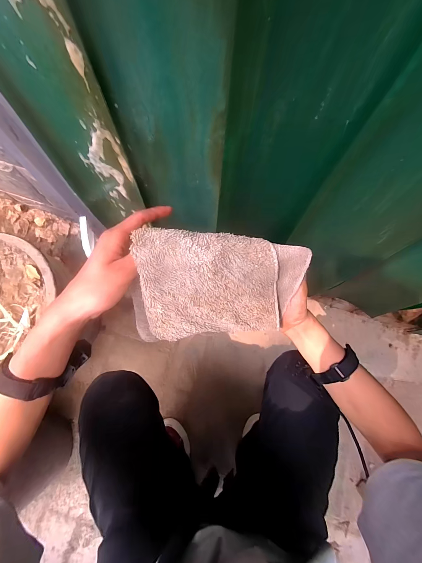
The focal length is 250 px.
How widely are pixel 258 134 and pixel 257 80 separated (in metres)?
0.056

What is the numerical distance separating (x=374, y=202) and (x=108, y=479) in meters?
0.591

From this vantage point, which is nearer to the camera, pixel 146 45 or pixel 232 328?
pixel 146 45

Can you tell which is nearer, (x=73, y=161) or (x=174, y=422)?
(x=73, y=161)

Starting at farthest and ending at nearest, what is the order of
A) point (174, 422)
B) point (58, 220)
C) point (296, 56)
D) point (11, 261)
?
point (58, 220) → point (174, 422) → point (11, 261) → point (296, 56)

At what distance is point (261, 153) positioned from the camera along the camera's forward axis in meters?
0.306

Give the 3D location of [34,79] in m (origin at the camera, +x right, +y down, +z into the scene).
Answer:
(-0.229, -0.262, 0.318)

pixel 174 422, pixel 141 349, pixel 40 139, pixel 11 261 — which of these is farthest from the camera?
pixel 141 349

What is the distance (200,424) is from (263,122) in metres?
0.794

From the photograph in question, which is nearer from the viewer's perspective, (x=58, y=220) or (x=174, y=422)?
(x=174, y=422)

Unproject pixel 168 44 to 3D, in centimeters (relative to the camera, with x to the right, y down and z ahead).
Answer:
(-4.3, -23.6, 24.5)

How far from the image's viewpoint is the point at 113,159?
413 mm

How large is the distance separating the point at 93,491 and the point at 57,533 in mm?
491

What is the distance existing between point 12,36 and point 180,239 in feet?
0.970

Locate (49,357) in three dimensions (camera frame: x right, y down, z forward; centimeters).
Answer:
(-18.0, 8.4, 27.4)

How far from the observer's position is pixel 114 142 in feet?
1.202

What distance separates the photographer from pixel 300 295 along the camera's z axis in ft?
1.079

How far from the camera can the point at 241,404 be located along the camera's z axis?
2.578ft

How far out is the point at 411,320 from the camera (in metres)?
0.813

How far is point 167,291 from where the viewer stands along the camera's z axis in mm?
284

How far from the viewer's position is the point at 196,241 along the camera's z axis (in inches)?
10.35

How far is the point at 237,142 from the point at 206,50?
88 mm

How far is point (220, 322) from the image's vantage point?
339mm
